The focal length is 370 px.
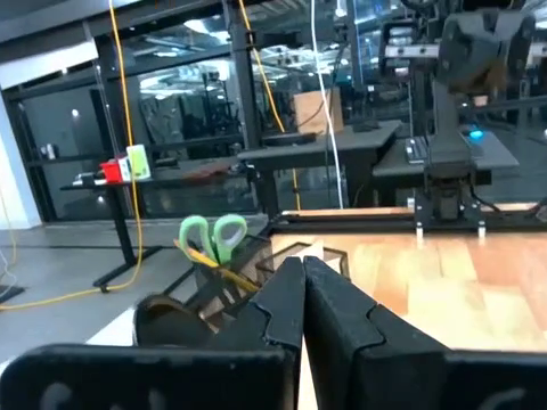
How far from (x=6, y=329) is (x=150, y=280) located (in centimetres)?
91.2

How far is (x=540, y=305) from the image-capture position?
450 millimetres

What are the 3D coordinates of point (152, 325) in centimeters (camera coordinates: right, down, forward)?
(-6.5, 6.5, 19.6)

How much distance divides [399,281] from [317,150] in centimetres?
61.9

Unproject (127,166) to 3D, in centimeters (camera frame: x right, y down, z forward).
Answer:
(-96.0, -25.0, 239.7)

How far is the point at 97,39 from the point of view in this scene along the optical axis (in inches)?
148.03

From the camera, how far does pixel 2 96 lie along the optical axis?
162.91 inches

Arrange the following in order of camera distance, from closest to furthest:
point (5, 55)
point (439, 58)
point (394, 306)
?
point (439, 58), point (394, 306), point (5, 55)

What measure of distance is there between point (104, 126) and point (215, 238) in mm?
4220

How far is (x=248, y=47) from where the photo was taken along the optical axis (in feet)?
4.176

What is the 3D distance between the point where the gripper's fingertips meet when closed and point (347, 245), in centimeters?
62.8

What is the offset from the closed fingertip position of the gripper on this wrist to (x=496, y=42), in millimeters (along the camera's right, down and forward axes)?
(165, -147, 179)

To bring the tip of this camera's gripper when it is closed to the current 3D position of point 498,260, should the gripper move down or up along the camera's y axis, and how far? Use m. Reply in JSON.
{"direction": "down", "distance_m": 0.066}

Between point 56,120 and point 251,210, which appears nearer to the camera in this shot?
point 251,210

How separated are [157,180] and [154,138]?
5.485 ft

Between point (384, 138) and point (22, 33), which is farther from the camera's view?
point (22, 33)

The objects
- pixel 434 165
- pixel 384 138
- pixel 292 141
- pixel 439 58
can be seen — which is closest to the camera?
pixel 439 58

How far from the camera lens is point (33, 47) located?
388.4 cm

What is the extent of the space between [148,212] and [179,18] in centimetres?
199.7

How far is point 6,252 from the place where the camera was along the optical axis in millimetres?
3827

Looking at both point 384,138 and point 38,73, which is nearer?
point 384,138

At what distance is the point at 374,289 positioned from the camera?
0.542 m

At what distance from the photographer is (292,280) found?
3.32 inches

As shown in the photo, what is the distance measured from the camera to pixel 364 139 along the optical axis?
1156 mm

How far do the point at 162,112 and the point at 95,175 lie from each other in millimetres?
1475

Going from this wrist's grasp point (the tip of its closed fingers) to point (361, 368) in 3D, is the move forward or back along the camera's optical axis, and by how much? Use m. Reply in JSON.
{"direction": "back", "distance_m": 0.053}

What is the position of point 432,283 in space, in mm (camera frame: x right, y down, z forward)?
(232, 114, 539)
